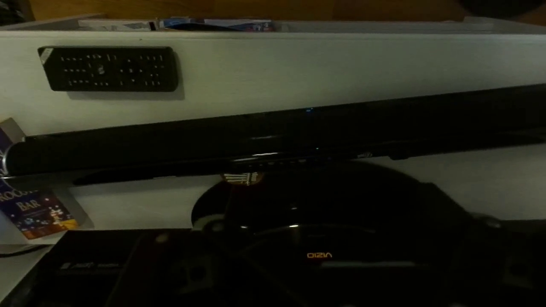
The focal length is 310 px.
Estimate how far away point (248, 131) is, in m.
0.397
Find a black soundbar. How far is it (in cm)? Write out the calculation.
Pixel: (480, 120)
Opposite edges: (272, 111), (278, 169)
Apparent size = √((278 − 272)² + (169 − 111)²) = 58 px
True size ≈ 7.5 cm
Depth = focal length × true size ÷ apparent size = 310 × 7.5 ÷ 58 = 40.1 cm
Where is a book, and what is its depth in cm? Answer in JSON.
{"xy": [35, 210], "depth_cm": 50.5}
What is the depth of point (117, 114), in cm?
44.9
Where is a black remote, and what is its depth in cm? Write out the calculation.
Pixel: (84, 68)
Opposite edges: (44, 68), (176, 69)
Apparent size = √((176 − 44)² + (69 − 68)²) = 132 px
True size ≈ 16.6 cm
Depth = focal length × true size ÷ apparent size = 310 × 16.6 ÷ 132 = 39.0 cm
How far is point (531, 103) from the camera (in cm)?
36.9
